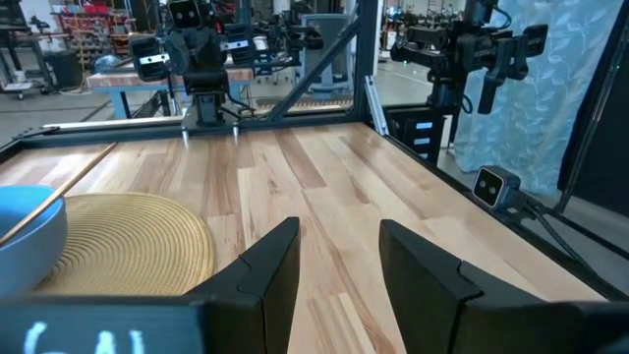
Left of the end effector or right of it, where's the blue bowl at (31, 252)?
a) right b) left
b

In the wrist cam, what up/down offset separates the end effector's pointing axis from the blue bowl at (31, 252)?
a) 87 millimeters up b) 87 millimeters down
b

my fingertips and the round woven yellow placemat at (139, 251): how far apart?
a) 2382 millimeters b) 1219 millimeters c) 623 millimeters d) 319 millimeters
d

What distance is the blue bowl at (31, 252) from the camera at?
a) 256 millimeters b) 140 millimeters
a

